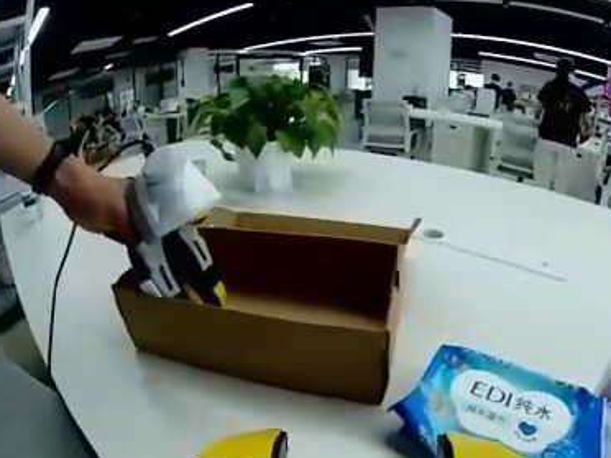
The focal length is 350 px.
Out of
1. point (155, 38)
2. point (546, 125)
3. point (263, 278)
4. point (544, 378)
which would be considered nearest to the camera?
point (544, 378)

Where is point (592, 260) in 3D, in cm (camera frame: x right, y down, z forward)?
(54.4, 4.3, 49.9)

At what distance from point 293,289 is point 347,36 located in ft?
18.74

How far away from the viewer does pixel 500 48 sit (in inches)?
178.74

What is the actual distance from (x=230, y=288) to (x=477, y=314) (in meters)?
0.33

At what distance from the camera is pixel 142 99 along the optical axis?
5.22 meters

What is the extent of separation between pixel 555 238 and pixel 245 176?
29.64 inches

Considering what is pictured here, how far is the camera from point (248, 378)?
31.8cm

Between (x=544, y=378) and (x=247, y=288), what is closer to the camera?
(x=544, y=378)

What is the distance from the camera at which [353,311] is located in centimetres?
41.3

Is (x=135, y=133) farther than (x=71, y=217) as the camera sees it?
Yes

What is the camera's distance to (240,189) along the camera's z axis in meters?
0.91

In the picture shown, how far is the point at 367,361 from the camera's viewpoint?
264mm

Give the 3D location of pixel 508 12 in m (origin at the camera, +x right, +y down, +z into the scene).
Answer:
(2.968, -3.616, 4.045)

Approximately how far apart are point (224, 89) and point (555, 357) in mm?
835

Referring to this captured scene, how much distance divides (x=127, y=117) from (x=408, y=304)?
19.160ft

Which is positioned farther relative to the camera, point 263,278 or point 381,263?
point 263,278

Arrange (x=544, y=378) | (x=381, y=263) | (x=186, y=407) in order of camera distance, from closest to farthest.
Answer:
(x=544, y=378) → (x=186, y=407) → (x=381, y=263)

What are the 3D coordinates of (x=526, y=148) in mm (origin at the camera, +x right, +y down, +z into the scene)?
(1948, -797, 2632)

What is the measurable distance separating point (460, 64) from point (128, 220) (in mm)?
6053

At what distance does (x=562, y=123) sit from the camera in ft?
6.91

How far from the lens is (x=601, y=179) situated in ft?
6.46

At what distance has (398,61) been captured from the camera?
4.88m
